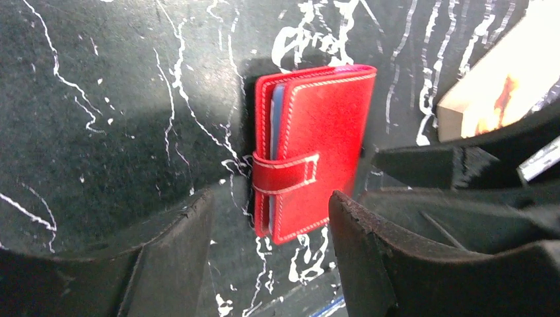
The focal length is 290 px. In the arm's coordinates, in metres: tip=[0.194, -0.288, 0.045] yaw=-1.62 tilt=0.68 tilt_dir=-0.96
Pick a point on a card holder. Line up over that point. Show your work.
Card holder: pixel (327, 92)
Where the gripper would land: (260, 186)
Offset right in the image ≈ 0.034 m
Offset up in the image ≈ 0.050 m
Image right, in the arm's axes = (cos(yaw), sin(yaw)) = (cos(-1.62), sin(-1.62)) = (-0.049, -0.999)
Image up, in the arm's axes = (-sin(yaw), cos(yaw)) = (0.999, -0.049)
Move = offset right × image right + offset up × image up = 0.034 × (-0.049, -0.999) + 0.050 × (0.999, -0.049) = (0.048, -0.036) m
New position = tip + move = (0.194, -0.288) + (0.048, -0.036) = (0.242, -0.324) m
Length of the move = √(0.048² + (-0.036)²) = 0.060 m
Lined up to begin with (within 0.02 m)? 0.060 ≥ 0.02, so no
